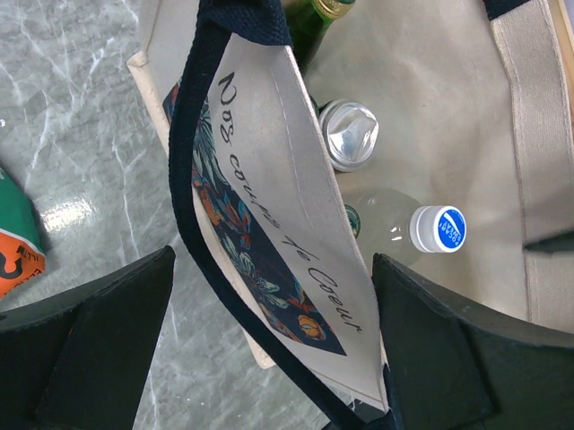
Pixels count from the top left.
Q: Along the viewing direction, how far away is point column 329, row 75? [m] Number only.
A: 0.327
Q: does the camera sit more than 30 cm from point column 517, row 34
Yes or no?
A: no
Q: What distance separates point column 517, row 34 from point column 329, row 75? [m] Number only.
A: 0.159
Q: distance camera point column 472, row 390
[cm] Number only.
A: 6.9
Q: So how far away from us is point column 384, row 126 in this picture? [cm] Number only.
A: 30.6
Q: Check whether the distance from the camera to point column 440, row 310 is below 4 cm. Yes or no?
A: no
